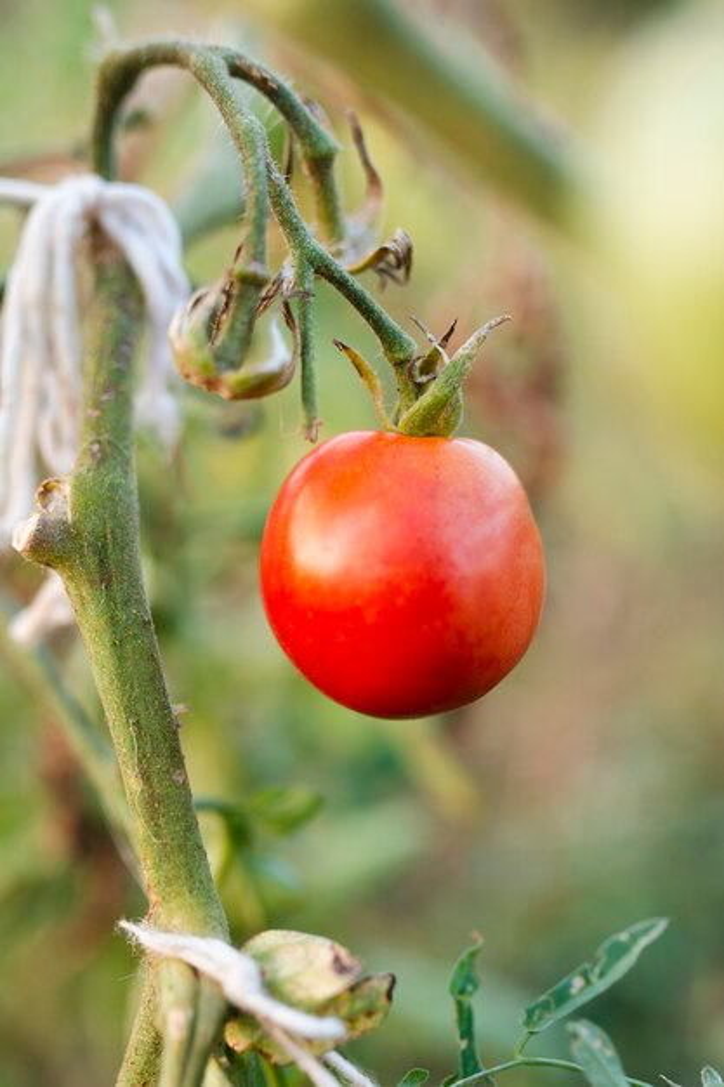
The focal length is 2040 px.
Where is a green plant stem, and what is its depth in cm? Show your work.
Pixel: (125, 624)
Edges: (98, 235), (153, 1075)
Apparent size = √((153 − 98)² + (1075 − 235)²) = 842 px
Real size ≈ 14.3 cm
Distance = focal length × real size / apparent size = 2040 × 14.3 / 842 = 34.6 cm
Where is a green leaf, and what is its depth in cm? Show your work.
Pixel: (592, 975)
Edges: (525, 1030), (664, 919)
Apparent size = √((664 − 525)² + (1030 − 919)²) = 178 px
Real size ≈ 3.2 cm
Distance = focal length × real size / apparent size = 2040 × 3.2 / 178 = 36.7 cm
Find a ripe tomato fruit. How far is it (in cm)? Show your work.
Pixel: (403, 570)
Edges: (348, 434), (455, 705)
Apparent size = √((455 − 348)² + (705 − 434)²) = 291 px
Real size ≈ 4.9 cm
Distance = focal length × real size / apparent size = 2040 × 4.9 / 291 = 34.4 cm
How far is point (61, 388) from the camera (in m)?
0.448
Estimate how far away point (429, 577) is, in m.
0.338
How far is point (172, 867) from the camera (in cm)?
33.2
